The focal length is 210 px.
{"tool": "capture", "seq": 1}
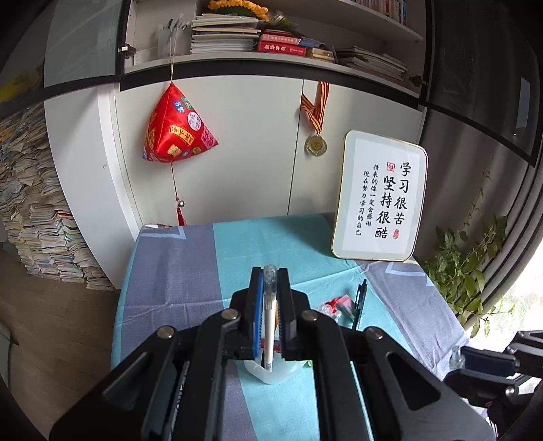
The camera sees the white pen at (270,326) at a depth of 114 mm.
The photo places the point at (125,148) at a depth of 457 mm.
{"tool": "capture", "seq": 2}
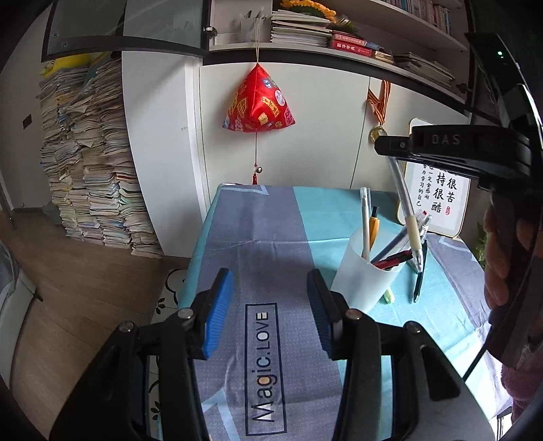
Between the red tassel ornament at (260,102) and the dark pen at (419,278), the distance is 474 mm.
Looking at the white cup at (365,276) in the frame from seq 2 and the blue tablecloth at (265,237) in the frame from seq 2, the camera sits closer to the white cup.
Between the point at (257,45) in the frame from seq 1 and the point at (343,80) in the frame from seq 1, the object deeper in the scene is the point at (343,80) in the frame from seq 1.
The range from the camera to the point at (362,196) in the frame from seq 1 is 352 mm.
